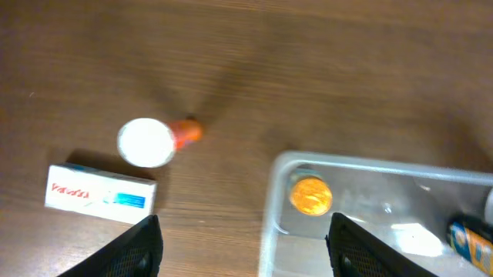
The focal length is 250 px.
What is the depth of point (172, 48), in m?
0.30
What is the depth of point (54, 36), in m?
0.30
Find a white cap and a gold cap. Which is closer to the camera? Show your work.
White cap: at (146, 142), depth ≈ 17.4 cm
Gold cap: at (311, 195), depth ≈ 25.5 cm
Compare the depths: 17.4 < 25.5
Closer: white cap
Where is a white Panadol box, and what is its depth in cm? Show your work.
Pixel: (100, 195)
Endpoints: (46, 182), (154, 204)
Span in pixels = √((154 − 46)² + (204 − 182)²) = 110 px
True span ≈ 12.8 cm
Depth = focal length × true span ÷ span in pixels = 250 × 12.8 ÷ 110 = 29.1 cm
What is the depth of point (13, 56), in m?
0.30
